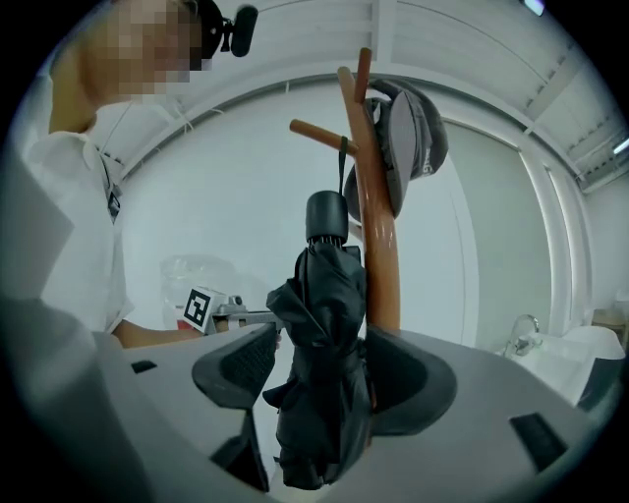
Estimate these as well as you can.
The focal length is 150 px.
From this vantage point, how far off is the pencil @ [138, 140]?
This image doesn't seem to have a pencil in it.

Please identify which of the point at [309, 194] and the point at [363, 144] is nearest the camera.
The point at [363, 144].

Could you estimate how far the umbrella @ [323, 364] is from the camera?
Approximately 0.095 metres.

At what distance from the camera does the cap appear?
Approximately 0.115 metres.

